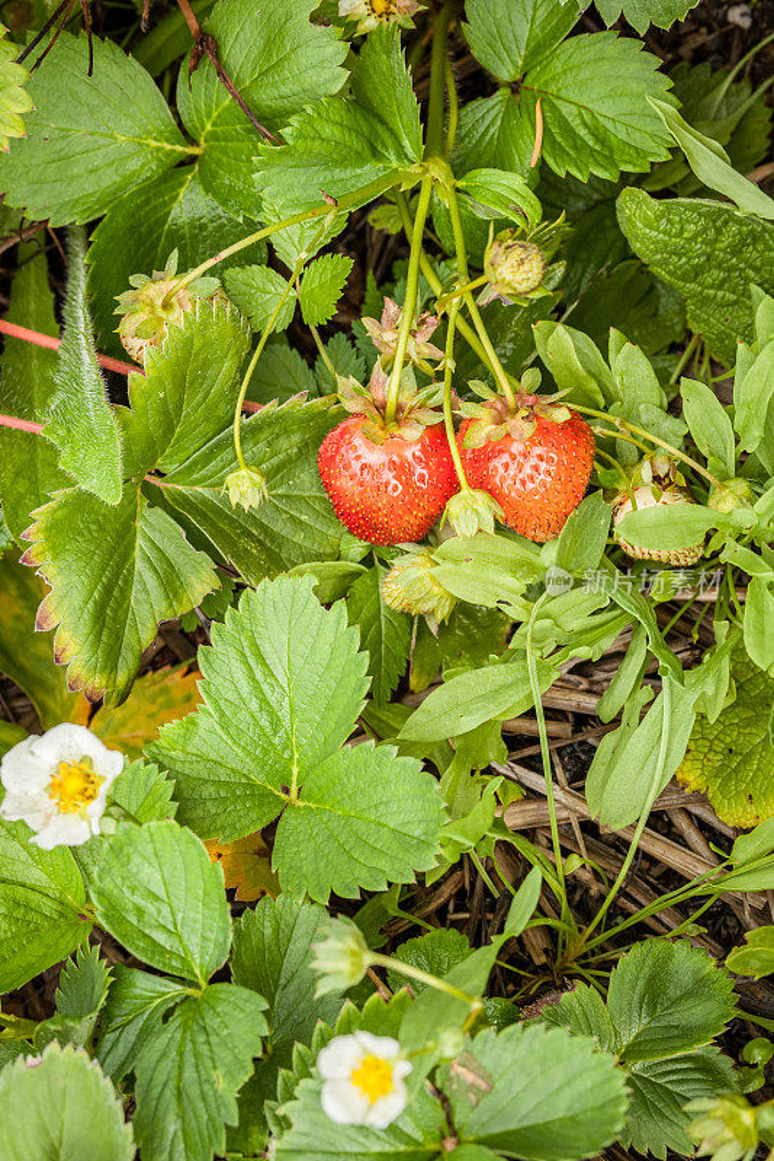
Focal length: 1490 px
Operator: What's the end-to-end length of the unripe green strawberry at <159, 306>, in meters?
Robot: It measures roughly 0.026m.
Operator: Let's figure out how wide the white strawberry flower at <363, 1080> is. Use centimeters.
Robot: About 1.8cm, judging by the image.
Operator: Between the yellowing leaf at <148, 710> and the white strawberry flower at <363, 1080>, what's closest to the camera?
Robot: The white strawberry flower is nearer the lens.
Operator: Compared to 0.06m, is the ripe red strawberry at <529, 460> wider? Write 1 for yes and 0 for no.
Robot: 0
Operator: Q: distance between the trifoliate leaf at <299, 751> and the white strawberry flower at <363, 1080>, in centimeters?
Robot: The distance is about 8.5cm.
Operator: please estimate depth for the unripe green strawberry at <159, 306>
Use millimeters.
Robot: Estimated at 346mm.
